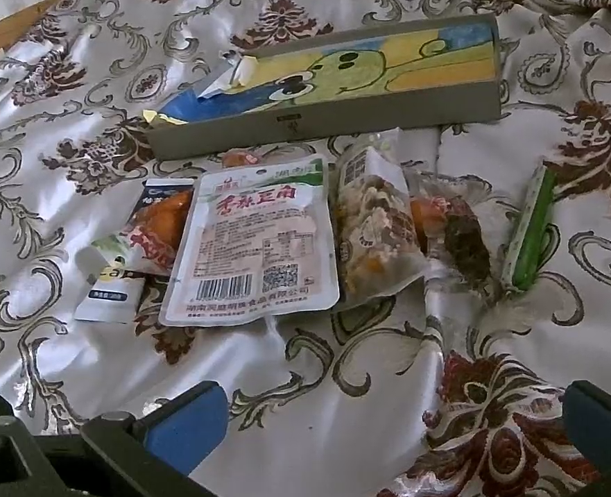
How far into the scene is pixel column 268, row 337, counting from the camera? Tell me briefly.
The camera is 10.7 inches from pixel column 268, row 337.
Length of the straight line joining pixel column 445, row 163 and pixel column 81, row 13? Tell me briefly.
Somewhere around 38.0 inches.
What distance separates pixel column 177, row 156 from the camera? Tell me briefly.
That's 20.5 inches.
